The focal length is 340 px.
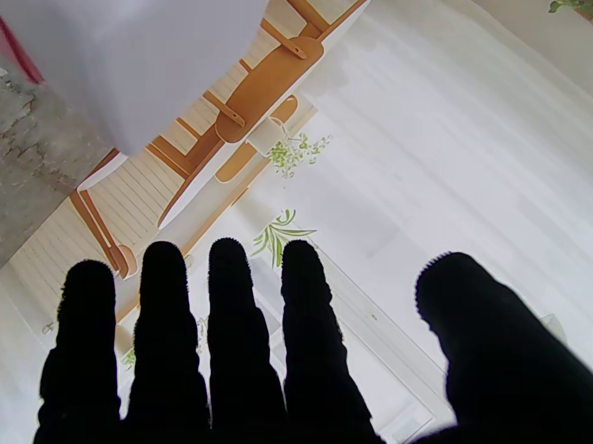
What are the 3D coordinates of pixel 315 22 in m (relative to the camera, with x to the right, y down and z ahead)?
(0.024, -0.266, 0.456)

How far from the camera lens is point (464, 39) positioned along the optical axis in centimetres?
44.3

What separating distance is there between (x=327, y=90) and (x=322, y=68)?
0.103 feet

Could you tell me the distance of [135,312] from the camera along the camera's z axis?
45.5 centimetres

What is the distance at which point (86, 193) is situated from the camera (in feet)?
1.510

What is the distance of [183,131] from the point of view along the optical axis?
46.0 cm

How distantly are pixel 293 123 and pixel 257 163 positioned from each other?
0.070 meters

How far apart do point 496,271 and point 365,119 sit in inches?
9.46

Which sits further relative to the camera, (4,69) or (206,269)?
(206,269)

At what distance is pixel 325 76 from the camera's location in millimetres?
449

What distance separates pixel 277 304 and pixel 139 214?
9.20 inches

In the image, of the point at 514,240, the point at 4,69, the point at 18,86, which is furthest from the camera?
the point at 514,240

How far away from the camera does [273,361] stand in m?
0.442

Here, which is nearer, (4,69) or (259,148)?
(4,69)

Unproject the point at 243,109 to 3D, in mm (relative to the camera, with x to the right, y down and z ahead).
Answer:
(-73, -153, 453)

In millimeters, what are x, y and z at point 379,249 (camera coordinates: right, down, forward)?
(101, 34, 433)

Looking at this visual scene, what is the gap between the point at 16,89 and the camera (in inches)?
8.74

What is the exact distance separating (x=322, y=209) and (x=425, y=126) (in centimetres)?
16.1

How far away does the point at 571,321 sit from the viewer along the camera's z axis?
0.422 meters

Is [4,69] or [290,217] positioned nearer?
[4,69]

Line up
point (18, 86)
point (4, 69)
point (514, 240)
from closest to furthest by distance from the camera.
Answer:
point (4, 69) < point (18, 86) < point (514, 240)

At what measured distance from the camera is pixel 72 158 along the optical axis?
374 millimetres

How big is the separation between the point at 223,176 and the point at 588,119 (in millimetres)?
443
